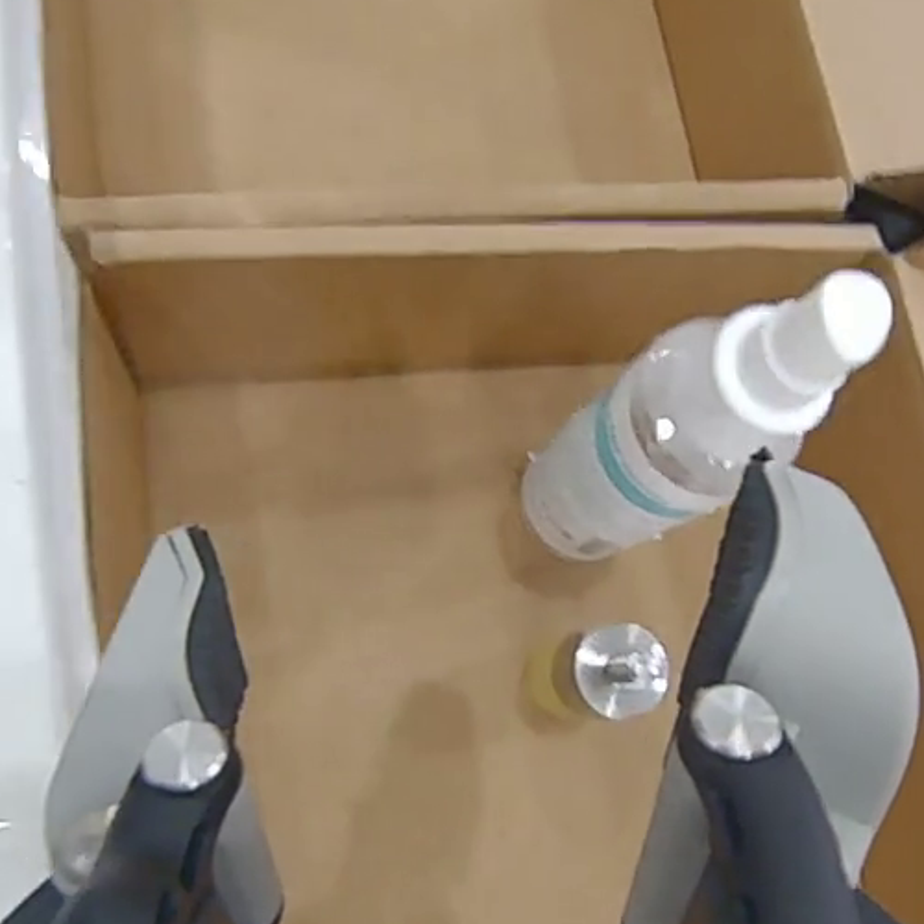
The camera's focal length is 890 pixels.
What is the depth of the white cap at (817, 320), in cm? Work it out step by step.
Actual span ≈ 3.4 cm
Edges: (738, 412), (862, 270)
Span in the image = √((862 − 738)² + (412 − 270)²) = 189 px
Distance from the camera = focal length × actual span ÷ span in the image = 890 × 3.4 ÷ 189 = 16.0 cm
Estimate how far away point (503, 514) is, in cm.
27.6
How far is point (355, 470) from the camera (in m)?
0.269
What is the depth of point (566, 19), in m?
0.321
